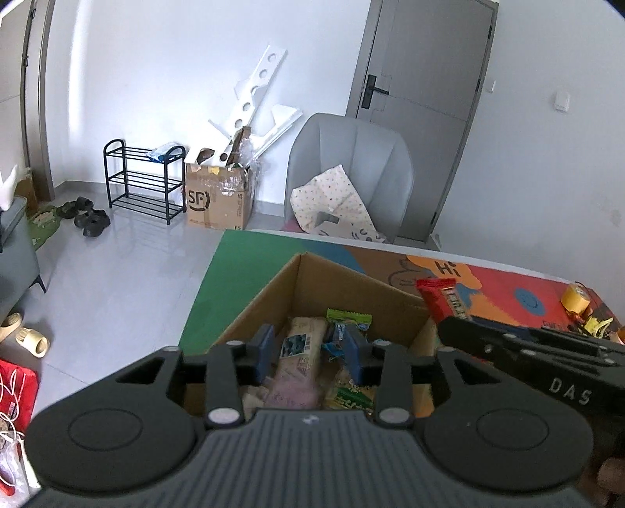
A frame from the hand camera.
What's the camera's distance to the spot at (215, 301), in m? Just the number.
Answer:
0.36
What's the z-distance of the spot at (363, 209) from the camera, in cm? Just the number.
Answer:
106
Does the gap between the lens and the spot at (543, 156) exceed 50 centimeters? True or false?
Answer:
True.
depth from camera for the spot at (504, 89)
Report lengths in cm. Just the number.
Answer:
124
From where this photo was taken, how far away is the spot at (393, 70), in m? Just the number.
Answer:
1.50
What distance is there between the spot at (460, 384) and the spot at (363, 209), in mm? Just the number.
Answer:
1028
